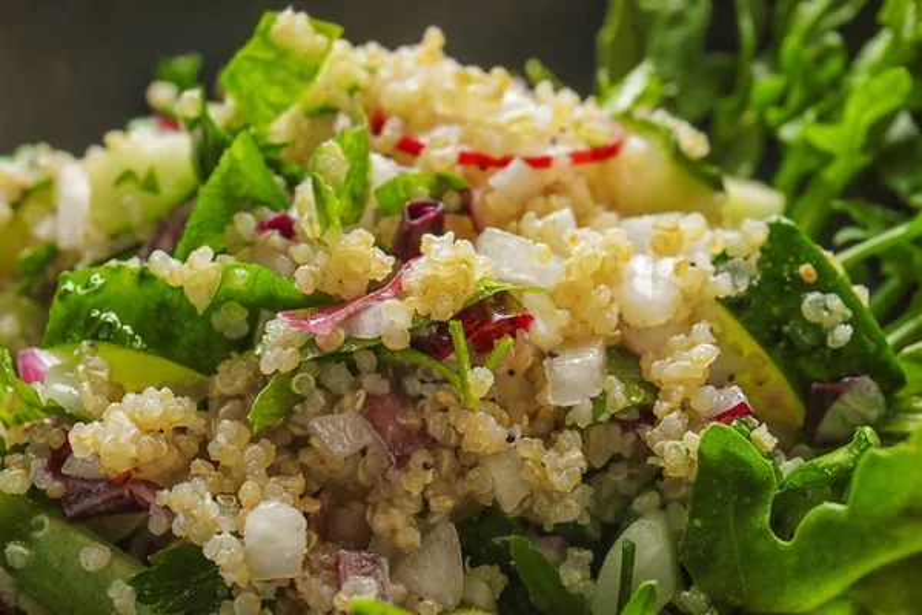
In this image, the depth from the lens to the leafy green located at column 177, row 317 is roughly 14.7 centimetres.
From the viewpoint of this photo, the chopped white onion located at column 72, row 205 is 17.3 centimetres away.
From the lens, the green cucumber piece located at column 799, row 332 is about 15.0 centimetres away.
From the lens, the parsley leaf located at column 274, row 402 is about 13.8 centimetres away.
